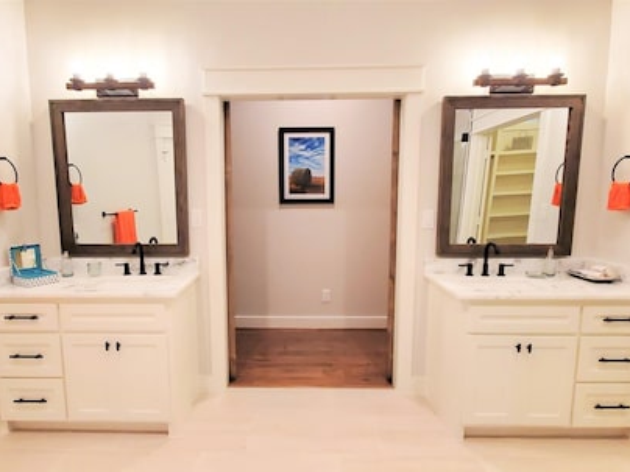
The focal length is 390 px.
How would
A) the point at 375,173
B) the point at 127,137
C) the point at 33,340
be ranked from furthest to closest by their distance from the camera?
the point at 375,173 > the point at 127,137 > the point at 33,340

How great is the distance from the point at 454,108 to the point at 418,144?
0.99 ft

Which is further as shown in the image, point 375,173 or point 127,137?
point 375,173

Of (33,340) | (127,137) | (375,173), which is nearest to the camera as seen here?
(33,340)

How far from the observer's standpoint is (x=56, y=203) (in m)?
2.48

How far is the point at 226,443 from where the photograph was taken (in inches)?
87.1

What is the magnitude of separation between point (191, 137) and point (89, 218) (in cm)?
89

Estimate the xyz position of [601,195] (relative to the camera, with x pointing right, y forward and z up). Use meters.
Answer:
(1.82, 2.76, 0.26)

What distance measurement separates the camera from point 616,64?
265 centimetres

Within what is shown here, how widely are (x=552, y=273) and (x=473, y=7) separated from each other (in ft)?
5.85

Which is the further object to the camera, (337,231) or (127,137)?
(337,231)

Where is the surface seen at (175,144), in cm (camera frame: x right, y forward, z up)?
(-94, 251, 61)

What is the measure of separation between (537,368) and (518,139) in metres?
1.43

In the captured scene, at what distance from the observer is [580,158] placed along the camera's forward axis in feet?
9.05

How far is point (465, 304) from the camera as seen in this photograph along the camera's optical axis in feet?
7.53

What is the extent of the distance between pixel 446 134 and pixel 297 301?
7.31ft

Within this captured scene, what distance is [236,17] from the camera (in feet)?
8.18

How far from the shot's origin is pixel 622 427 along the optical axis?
246 centimetres

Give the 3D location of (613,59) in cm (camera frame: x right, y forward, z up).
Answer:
(183, 267, 110)

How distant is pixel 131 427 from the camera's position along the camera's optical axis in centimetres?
225

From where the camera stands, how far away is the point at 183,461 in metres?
2.04

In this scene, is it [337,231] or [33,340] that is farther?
[337,231]

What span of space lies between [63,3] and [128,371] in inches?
93.3
